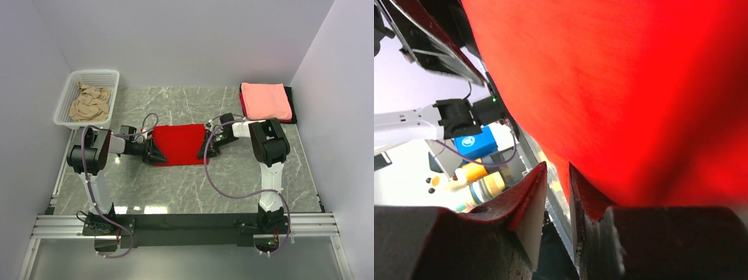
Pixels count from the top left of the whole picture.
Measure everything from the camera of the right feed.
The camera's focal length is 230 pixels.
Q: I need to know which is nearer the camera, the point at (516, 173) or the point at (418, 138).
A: The point at (418, 138)
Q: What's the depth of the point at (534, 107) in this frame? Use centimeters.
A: 15.7 cm
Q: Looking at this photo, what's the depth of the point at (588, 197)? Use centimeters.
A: 8.9 cm
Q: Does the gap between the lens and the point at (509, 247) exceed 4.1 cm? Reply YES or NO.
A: YES
